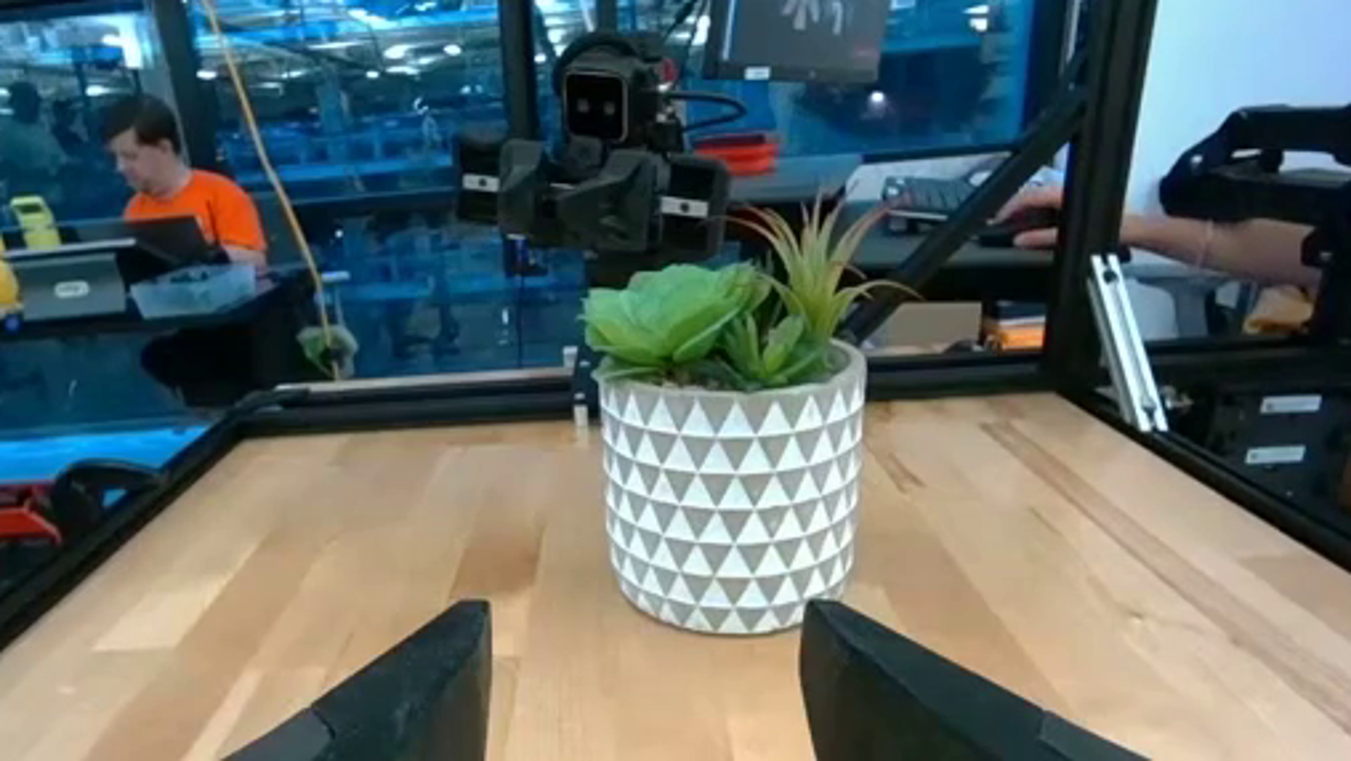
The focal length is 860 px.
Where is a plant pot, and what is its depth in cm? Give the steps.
Location: (730, 464)
Opposite edges: (608, 498), (858, 487)
Size in pixels = √((858 − 608)² + (498 − 487)²) = 250 px
Real size ≈ 12.6 cm
Depth = focal length × real size / size in pixels = 860 × 12.6 / 250 = 43.3 cm
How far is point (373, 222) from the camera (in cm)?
323.7
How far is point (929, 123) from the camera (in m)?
3.165
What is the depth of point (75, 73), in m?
3.123
